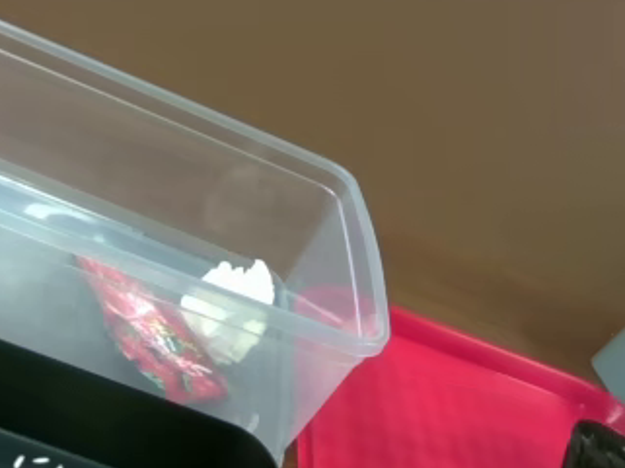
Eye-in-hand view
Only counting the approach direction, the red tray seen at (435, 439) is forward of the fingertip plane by 8.7 inches.
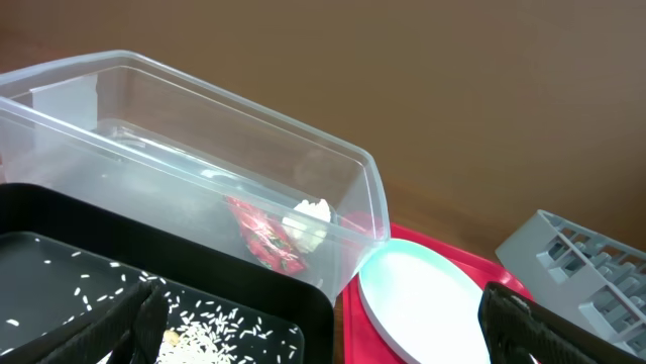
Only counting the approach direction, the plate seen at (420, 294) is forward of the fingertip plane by 8.4 inches.
